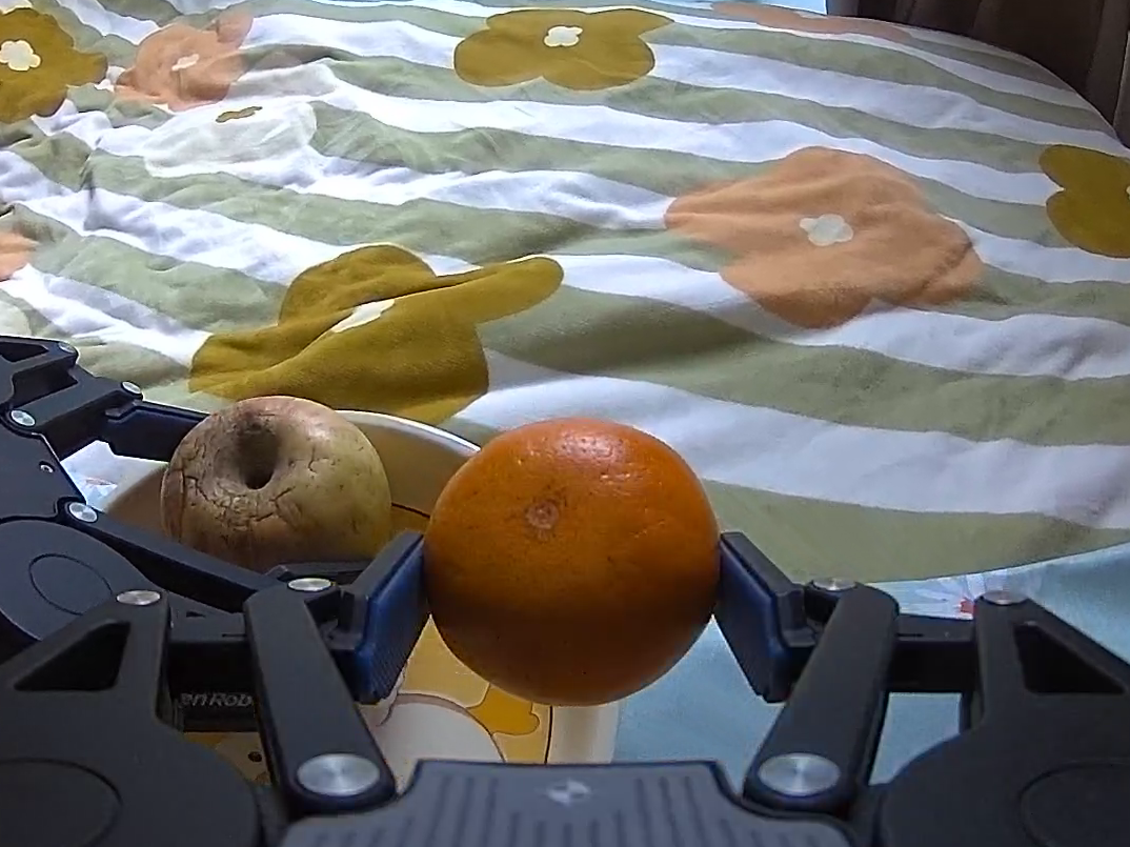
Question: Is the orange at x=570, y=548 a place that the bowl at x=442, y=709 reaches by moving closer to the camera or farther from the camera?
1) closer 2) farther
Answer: 1

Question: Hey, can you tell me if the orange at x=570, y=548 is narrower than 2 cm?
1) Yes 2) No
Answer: 2

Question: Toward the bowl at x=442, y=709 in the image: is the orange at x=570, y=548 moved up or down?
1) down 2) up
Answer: 1

